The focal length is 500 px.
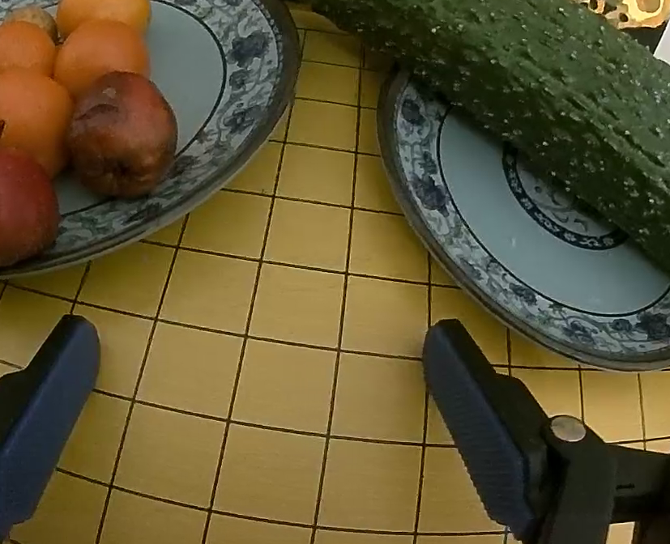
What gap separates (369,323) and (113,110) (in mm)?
85

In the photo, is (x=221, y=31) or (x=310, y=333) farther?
(x=221, y=31)

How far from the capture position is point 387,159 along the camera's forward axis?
0.139 meters

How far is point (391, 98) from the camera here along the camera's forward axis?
15.3 centimetres

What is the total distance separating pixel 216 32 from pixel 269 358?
128 millimetres

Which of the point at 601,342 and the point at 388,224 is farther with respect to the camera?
the point at 388,224

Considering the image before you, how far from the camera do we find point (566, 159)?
0.128 meters

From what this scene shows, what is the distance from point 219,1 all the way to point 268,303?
131 mm

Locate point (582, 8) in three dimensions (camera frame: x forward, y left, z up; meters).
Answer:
(0.139, -0.089, 0.085)

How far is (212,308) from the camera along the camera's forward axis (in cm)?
12.8

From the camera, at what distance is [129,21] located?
0.144 m

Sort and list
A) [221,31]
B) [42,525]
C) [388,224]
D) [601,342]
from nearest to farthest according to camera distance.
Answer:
[42,525] → [601,342] → [388,224] → [221,31]

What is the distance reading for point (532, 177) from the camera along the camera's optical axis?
160 millimetres

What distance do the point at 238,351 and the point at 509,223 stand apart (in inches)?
3.50

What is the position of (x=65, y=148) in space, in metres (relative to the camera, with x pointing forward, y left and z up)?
(0.119, 0.073, 0.032)

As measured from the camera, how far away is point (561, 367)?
0.132 m

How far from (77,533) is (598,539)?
10.5cm

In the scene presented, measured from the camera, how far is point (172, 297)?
127mm

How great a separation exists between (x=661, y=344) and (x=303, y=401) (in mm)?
105

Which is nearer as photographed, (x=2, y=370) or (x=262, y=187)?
(x=2, y=370)

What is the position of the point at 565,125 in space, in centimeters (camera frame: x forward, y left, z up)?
(12.1, -6.4, 3.7)

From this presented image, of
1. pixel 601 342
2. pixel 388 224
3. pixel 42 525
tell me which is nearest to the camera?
pixel 42 525

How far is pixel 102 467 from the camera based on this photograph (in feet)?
0.339
